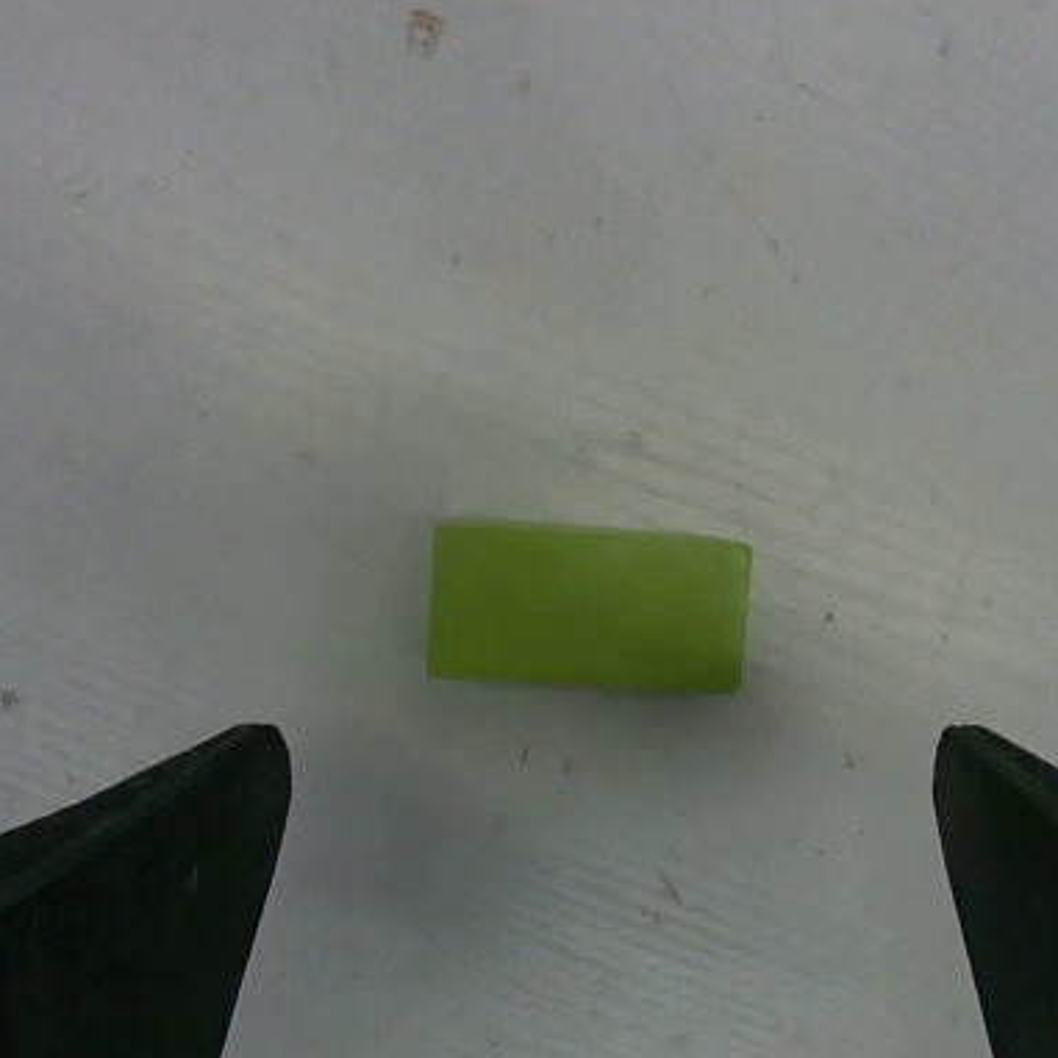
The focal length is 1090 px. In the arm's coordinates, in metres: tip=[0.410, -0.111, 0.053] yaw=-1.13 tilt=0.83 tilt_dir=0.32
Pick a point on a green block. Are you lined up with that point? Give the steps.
Green block: at (559, 603)
Where the gripper would land if lowered vertically: (573, 754)
Error right in the picture ≈ -0.005 m
Error up in the picture ≈ 0.028 m
Picture right, in the arm's axes = (cos(yaw), sin(yaw)) = (cos(-1.13), sin(-1.13)) = (0.427, -0.904)
Picture up, in the arm's axes = (-sin(yaw), cos(yaw)) = (0.904, 0.427)
Move = error right × picture right + error up × picture up = -0.005 × (0.427, -0.904) + 0.028 × (0.904, 0.427) = (0.023, 0.016) m
Goal = tip + move = (0.410, -0.111) + (0.023, 0.016) = (0.433, -0.095) m
Distance to move = √(0.023² + 0.016²) = 0.028 m
Lined up (within 0.02 m)? 0.028 ≥ 0.02, so no
